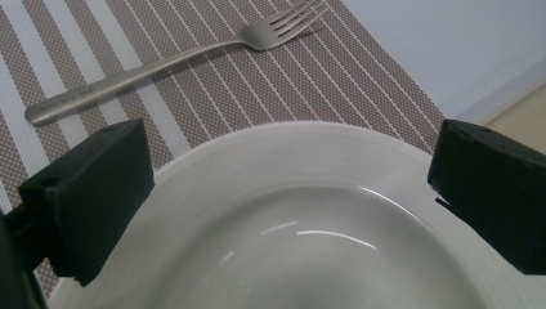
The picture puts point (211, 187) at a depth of 12.2 centimetres.
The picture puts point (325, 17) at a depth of 20.4 centimetres.
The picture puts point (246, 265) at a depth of 13.2 centimetres.
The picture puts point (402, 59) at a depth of 19.9 centimetres.
